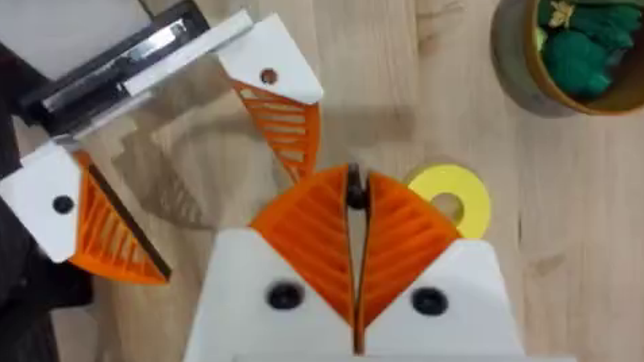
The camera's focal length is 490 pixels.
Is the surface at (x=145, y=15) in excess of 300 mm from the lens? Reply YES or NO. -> NO.
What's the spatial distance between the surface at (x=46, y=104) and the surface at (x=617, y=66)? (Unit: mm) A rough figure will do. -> 441 mm.
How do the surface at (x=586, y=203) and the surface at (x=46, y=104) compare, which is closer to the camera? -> The surface at (x=46, y=104).
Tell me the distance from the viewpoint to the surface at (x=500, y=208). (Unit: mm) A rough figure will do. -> 480 mm.
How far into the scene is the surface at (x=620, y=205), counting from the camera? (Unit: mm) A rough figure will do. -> 492 mm.
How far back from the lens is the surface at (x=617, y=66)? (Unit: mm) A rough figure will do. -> 426 mm.
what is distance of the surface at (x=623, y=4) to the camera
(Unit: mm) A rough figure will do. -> 384 mm.
